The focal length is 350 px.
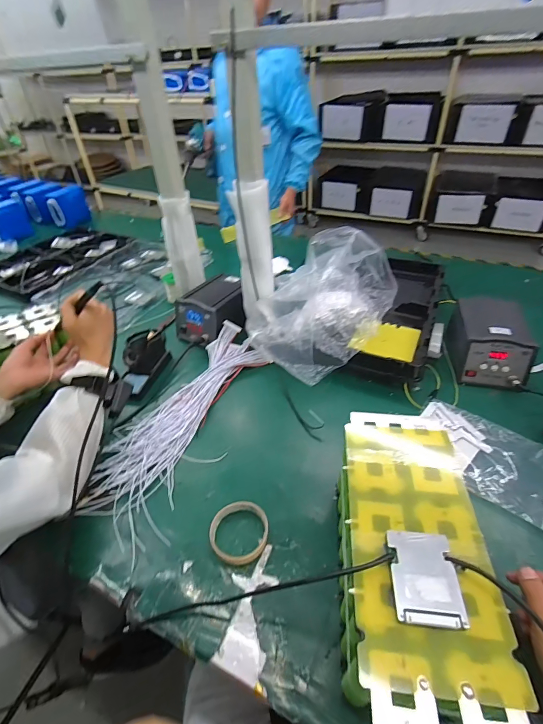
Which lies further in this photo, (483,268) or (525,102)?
(525,102)

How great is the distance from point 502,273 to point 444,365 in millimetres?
497

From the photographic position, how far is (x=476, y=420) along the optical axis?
2.147 feet

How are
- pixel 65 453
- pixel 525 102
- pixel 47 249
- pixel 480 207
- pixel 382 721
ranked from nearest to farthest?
pixel 382 721 → pixel 65 453 → pixel 47 249 → pixel 525 102 → pixel 480 207

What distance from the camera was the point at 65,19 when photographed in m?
0.622

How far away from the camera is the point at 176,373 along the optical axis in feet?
2.587

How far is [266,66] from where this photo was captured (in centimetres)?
117.1

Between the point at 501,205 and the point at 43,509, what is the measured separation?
265.2 centimetres

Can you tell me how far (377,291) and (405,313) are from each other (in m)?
0.124

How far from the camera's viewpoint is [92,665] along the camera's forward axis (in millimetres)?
902

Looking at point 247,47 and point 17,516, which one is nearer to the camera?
point 17,516

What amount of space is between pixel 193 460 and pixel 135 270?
78.1cm

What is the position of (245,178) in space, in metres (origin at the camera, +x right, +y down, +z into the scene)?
(-0.047, -0.331, 0.634)

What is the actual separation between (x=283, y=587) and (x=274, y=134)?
1.395 m

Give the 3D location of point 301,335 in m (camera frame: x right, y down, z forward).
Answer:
(0.060, -0.053, 0.699)

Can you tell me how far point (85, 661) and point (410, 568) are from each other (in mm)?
1010

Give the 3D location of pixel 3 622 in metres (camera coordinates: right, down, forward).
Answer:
(-0.477, 0.464, 0.627)

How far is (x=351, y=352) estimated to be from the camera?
70.5 centimetres

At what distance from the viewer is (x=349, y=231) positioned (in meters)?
0.665

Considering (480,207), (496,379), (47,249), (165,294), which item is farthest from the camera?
(480,207)

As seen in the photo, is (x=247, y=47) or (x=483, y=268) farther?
(x=483, y=268)

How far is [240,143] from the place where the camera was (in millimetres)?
592

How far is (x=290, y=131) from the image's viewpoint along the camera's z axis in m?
1.265
